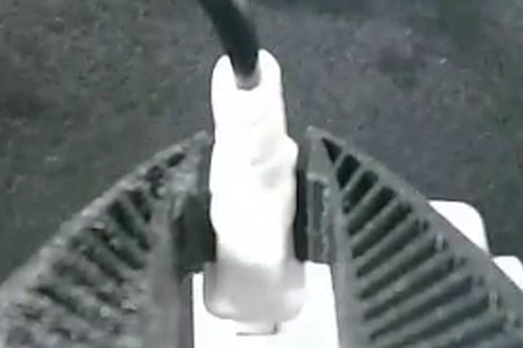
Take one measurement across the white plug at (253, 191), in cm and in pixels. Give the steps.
Physical size ≈ 1.2 cm
Edge pixels: (210, 191), (295, 191)
Size in the image = 295 - 210 = 85 px
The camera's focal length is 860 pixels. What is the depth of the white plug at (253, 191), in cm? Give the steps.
Depth = focal length · physical size / size in the image = 860 · 1.2 / 85 = 12.1 cm
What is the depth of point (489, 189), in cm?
16.8
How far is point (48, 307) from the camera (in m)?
0.091
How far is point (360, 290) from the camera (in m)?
0.096
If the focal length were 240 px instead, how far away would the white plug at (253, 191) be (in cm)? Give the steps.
Depth = focal length · physical size / size in the image = 240 · 1.2 / 85 = 3.4 cm
